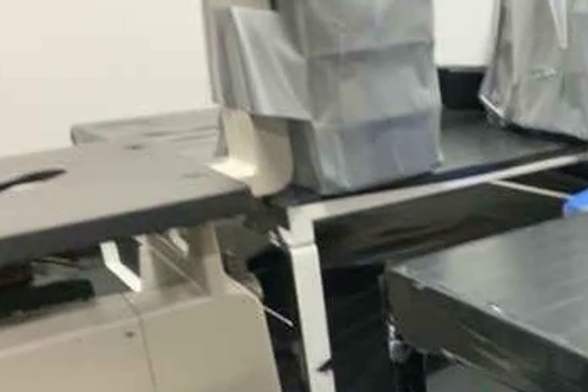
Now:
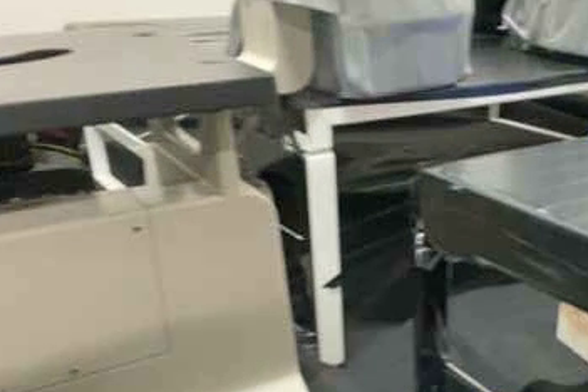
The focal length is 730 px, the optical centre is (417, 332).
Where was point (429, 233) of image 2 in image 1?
[400, 327]
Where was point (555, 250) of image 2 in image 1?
[509, 345]
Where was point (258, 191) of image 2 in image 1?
[246, 287]
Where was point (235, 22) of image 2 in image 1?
[220, 127]
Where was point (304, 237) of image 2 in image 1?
[294, 323]
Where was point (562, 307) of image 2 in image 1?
hidden
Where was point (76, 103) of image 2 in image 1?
[64, 230]
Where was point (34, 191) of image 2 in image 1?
[34, 303]
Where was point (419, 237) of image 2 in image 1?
[391, 330]
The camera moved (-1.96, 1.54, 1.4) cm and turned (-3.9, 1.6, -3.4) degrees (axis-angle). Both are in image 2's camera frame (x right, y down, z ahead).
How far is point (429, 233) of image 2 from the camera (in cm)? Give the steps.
Match in image 1: (400, 327)
Lens distortion: small
With the camera's turn undone = (400, 327) rotated by (3.9, -1.6, 3.4) degrees = (381, 276)
Parallax in x = 381 − 429 = -48 px
Pixels from centre = 381 − 417 = -36 px
Depth = (focal length × move right − pixels from centre × move ahead) ÷ parallax = (730 × (-1.96) − (-36) × 1.4) ÷ (-48) = (-1430.8 − (-50.4)) ÷ (-48) = -1380.4 ÷ (-48) = 28.8 cm
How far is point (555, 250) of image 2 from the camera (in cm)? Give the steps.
Match in image 1: (509, 345)
Lens distortion: small
With the camera's turn undone = (509, 345) rotated by (3.9, -1.6, 3.4) degrees = (489, 300)
Parallax in x = 489 − 555 = -66 px
Pixels from centre = 489 − 417 = 72 px
Depth = (focal length × move right − pixels from centre × move ahead) ÷ parallax = (730 × (-1.96) − 72 × 1.4) ÷ (-66) = (-1430.8 − 100.8) ÷ (-66) = -1531.6 ÷ (-66) = 23.2 cm
